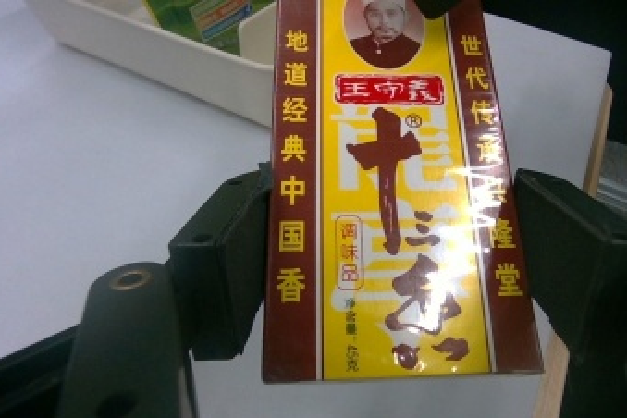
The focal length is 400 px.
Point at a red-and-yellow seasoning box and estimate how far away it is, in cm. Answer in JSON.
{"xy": [398, 300], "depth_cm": 8.1}
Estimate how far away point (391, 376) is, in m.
0.076
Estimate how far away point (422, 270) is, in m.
0.084
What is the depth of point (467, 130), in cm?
9.5
